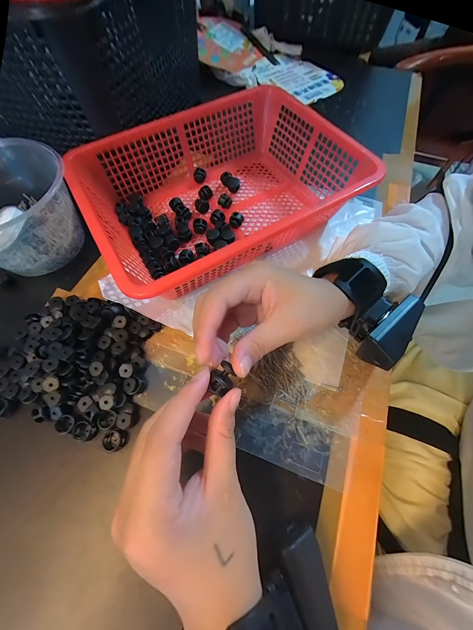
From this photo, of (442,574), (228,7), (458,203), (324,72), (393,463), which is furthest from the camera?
(228,7)

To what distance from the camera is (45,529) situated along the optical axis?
0.199 metres

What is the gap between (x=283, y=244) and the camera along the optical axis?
12.48 inches

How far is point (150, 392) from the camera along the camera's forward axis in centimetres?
24.3

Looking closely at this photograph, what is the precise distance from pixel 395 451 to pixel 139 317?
339 millimetres

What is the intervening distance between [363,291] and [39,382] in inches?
11.60

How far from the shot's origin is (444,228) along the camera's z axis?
9.63 inches

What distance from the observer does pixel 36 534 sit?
197 millimetres

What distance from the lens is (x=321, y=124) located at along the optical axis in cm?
30.0

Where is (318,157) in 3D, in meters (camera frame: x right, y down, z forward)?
(0.105, -0.202, 0.320)

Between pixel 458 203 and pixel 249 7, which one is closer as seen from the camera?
pixel 458 203

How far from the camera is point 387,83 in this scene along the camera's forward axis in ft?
1.564

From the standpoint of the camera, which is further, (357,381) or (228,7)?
(228,7)

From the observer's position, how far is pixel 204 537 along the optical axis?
4.90 inches

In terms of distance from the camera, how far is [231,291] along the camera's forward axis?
0.167 meters

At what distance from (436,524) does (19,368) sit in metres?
0.452

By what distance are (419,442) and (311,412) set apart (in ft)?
0.544

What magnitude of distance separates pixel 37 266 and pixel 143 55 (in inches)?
10.79

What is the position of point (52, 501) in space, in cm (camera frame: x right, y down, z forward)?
(-15.2, 15.5, 20.7)

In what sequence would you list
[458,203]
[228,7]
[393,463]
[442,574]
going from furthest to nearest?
[228,7] → [393,463] → [458,203] → [442,574]

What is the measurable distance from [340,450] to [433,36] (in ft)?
5.751

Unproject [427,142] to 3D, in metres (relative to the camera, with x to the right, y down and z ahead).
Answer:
(0.683, -0.618, 0.894)

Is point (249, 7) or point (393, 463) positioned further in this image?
point (249, 7)
